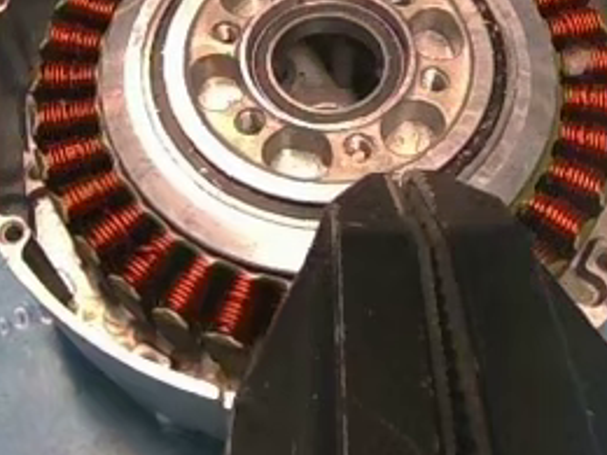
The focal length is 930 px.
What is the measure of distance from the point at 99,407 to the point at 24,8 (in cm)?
5.7

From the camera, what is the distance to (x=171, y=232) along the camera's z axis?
0.380ft

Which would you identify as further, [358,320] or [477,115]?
[477,115]

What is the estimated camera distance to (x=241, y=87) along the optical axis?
0.123 metres

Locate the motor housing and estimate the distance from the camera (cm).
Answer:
(330,87), 12.9 cm

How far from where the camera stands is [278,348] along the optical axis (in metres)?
0.076

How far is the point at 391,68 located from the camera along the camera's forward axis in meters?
0.124

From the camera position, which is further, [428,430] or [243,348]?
[243,348]

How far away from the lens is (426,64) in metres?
0.123

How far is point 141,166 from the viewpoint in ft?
0.385

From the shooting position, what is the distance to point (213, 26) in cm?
12.4

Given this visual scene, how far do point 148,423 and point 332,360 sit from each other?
0.217 feet

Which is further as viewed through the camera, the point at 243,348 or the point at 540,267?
the point at 243,348

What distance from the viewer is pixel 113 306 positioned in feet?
0.390

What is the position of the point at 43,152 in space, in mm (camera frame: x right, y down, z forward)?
(-34, -10, 120)

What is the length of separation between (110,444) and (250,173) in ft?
0.140

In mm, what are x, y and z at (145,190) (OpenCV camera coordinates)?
(-20, -5, 116)
